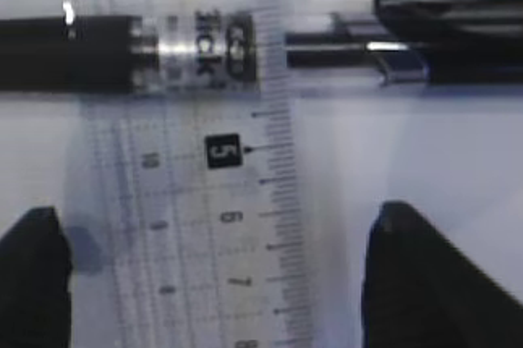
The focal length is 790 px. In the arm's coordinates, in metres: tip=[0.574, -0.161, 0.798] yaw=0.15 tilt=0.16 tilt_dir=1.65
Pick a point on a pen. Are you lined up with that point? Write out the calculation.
Pen: at (233, 47)
Spot straight below the gripper: (211, 227)
Offset right in the image ≈ 0.003 m
Offset up in the image ≈ 0.028 m
Image right, in the arm's axes = (cos(yaw), sin(yaw)) = (cos(0.15), sin(0.15)) = (0.989, 0.149)
Image up, in the arm's axes = (-sin(yaw), cos(yaw)) = (-0.149, 0.989)
Move = offset right × image right + offset up × image up = 0.003 × (0.989, 0.149) + 0.028 × (-0.149, 0.989) = (-0.001, 0.028) m
New position = tip + move = (0.574, -0.161) + (-0.001, 0.028) = (0.573, -0.133) m
Length of the move = √((-0.001)² + 0.028²) = 0.028 m
Lined up (within 0.02 m)? 0.028 ≥ 0.02, so no
